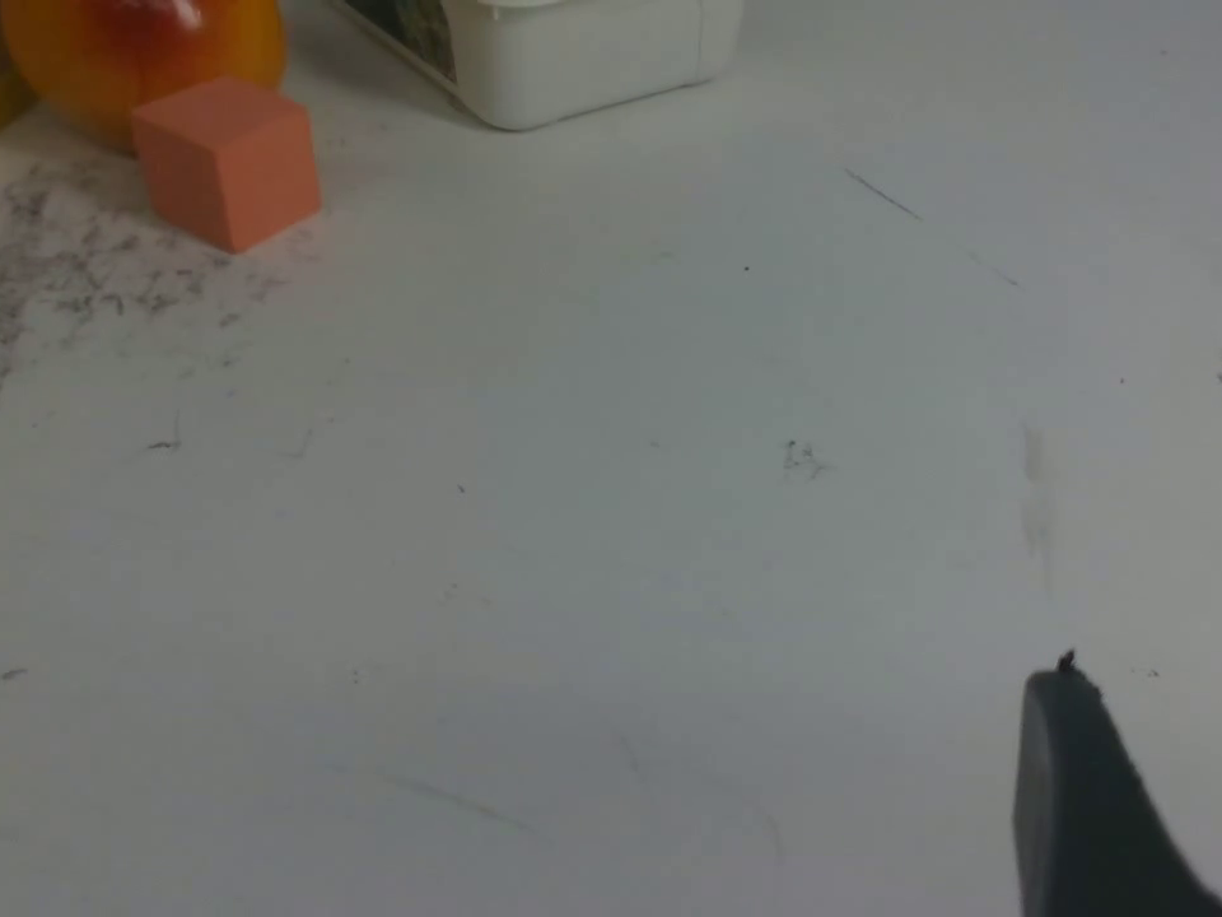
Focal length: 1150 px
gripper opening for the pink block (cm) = 5
